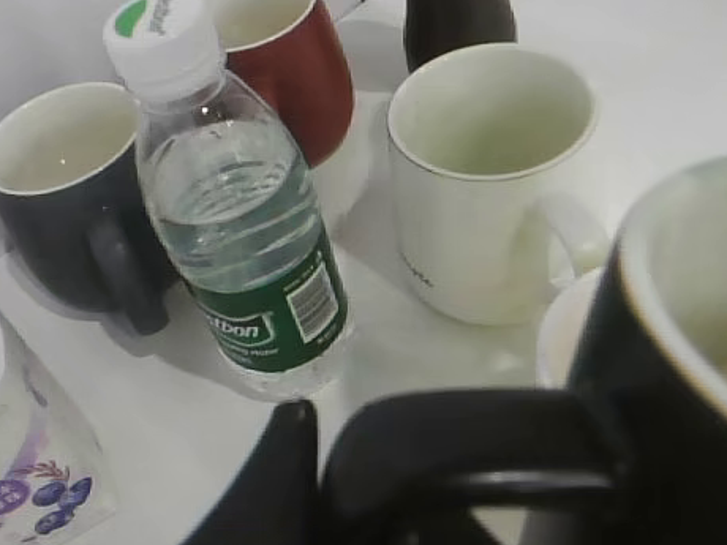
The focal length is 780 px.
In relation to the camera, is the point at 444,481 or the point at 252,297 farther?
the point at 252,297

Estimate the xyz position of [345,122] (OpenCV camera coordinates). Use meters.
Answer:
(-0.010, -0.084, 0.433)

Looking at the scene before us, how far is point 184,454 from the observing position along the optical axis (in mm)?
325

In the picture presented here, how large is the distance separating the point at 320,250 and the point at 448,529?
0.701 feet

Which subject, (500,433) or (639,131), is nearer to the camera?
(500,433)

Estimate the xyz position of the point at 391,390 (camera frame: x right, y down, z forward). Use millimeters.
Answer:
(12, 50, 330)

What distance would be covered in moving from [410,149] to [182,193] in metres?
0.11

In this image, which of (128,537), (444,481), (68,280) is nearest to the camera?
(444,481)

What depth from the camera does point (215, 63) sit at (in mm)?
228

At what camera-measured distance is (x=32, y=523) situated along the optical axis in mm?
288

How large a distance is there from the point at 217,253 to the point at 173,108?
54mm

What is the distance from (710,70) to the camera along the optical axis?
424mm

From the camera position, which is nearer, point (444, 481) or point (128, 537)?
point (444, 481)

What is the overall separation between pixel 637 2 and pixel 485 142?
0.19 meters

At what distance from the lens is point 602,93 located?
428 millimetres

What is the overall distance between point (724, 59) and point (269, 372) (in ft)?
0.98

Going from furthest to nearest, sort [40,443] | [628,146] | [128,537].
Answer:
1. [628,146]
2. [128,537]
3. [40,443]

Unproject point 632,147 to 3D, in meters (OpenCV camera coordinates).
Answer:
(0.134, -0.063, 0.398)

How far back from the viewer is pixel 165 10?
220 mm

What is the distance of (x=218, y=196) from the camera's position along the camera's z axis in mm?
251

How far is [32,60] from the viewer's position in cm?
38.8

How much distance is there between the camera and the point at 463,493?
0.08m

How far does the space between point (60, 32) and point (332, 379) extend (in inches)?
9.00
